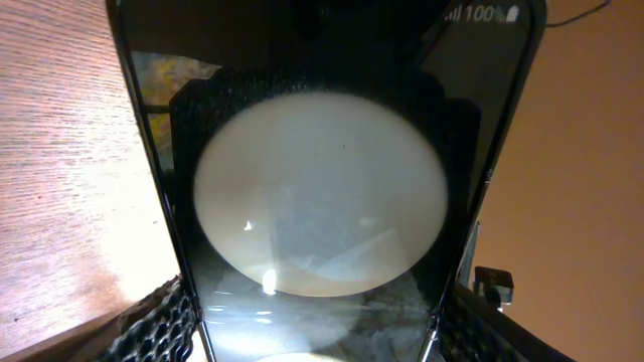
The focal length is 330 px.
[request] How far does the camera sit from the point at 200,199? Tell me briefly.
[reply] Measured from the camera, the point at 200,199 is 0.076 m away.
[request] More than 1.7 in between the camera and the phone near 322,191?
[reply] yep
